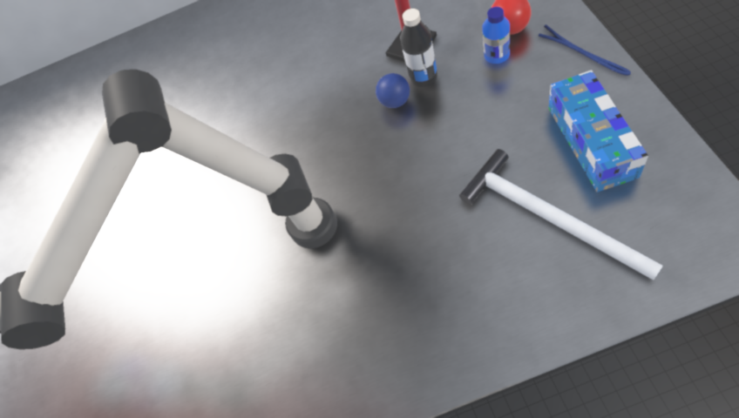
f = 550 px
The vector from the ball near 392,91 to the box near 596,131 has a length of 14.6 inches.
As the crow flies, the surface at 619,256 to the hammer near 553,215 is 4.5 inches.
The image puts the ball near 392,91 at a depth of 40.7 inches.
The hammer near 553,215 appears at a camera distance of 34.6 inches.
